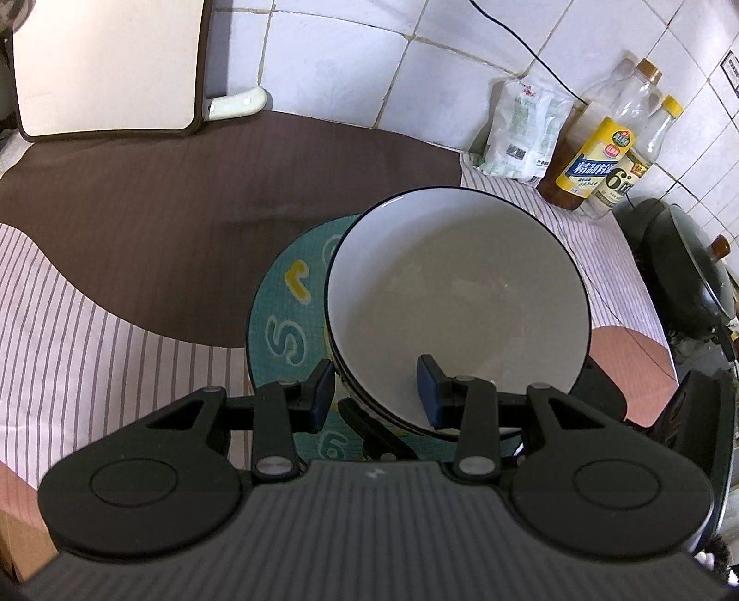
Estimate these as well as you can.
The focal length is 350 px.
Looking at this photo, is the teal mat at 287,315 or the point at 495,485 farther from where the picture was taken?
The teal mat at 287,315
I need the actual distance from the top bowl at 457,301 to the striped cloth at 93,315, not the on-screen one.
About 25.1 cm
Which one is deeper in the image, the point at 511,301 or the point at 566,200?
The point at 566,200
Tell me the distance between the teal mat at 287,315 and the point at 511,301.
About 13.2 cm
